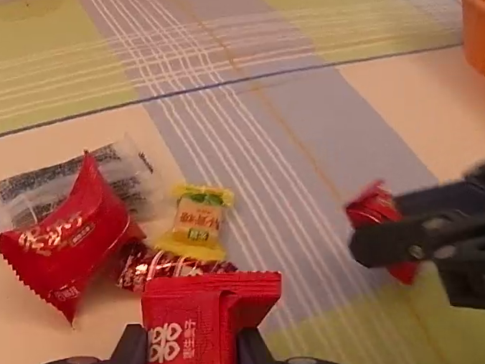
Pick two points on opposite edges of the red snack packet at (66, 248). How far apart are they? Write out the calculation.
Actual span ≈ 5.5 cm
Edge pixels: (27, 286), (120, 199)
Apparent span = √((120 - 27)² + (286 - 199)²) = 127 px
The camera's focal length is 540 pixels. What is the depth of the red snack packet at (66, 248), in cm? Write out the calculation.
Distance from the camera = focal length × actual span / apparent span = 540 × 5.5 / 127 = 23.4 cm
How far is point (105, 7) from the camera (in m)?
0.415
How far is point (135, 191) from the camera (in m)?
0.262
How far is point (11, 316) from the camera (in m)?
0.229
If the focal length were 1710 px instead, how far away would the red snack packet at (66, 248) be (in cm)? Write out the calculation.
Distance from the camera = focal length × actual span / apparent span = 1710 × 5.5 / 127 = 74.1 cm
